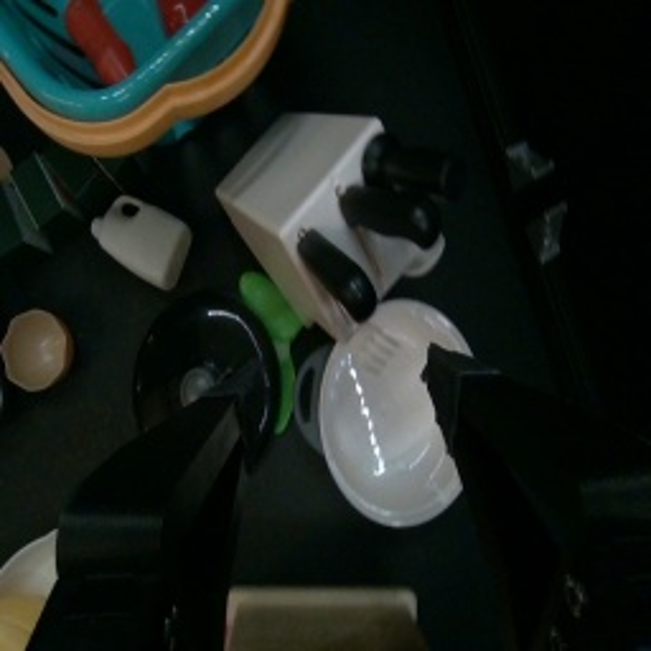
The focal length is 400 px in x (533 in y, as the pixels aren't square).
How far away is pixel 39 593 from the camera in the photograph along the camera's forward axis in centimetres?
28.0

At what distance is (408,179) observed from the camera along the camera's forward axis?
7.19 inches

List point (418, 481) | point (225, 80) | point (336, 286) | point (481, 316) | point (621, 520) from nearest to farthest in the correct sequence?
point (621, 520), point (336, 286), point (225, 80), point (418, 481), point (481, 316)

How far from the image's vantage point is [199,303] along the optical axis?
0.314 meters

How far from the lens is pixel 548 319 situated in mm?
344

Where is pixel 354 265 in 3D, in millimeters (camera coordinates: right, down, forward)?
(11, -18, 166)

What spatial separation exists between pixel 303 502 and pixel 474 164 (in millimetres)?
267

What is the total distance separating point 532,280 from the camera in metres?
0.346

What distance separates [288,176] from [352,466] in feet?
0.545

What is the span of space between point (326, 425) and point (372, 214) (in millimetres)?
133

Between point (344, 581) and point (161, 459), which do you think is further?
point (344, 581)

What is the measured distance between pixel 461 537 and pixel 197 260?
0.280 metres

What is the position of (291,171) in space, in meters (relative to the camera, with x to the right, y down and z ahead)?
(-0.021, -0.066, 0.234)

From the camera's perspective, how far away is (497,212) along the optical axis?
35.7cm

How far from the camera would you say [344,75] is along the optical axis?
353 millimetres

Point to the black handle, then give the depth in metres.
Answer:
(387,212), 0.177 metres

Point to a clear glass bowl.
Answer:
(382, 433)

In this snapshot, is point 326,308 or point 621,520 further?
point 326,308

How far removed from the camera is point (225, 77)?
0.210 metres
